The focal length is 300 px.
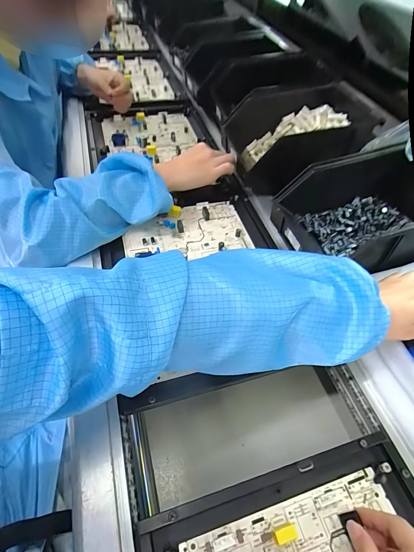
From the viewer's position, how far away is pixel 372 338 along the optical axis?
0.276 m

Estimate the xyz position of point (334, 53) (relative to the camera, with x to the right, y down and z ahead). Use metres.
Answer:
(0.525, -0.914, 1.218)

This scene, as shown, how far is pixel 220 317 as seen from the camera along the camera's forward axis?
0.240 metres

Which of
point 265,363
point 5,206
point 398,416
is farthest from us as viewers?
point 5,206

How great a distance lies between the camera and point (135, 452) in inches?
12.98

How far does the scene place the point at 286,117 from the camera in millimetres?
568

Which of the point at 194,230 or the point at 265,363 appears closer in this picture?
the point at 265,363

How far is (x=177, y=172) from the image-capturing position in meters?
0.485

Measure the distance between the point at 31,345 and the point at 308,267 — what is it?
0.243 meters

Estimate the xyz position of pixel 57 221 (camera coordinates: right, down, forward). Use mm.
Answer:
(-199, -72, 396)

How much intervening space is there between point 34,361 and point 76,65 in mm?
742

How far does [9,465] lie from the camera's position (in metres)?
0.418

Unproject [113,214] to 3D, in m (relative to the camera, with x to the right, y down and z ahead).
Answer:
(-0.137, -0.090, 0.434)

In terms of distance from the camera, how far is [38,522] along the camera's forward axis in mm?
364

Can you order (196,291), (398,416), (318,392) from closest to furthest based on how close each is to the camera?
(196,291) < (398,416) < (318,392)

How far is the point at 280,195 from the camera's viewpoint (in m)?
0.430

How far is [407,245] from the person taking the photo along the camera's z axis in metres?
0.394

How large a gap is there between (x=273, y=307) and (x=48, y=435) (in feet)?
1.430

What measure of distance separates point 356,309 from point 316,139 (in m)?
0.300

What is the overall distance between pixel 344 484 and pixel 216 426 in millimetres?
168

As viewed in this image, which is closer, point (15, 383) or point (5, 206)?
point (15, 383)

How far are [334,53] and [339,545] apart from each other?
5.098ft

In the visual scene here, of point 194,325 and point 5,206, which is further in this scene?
point 5,206
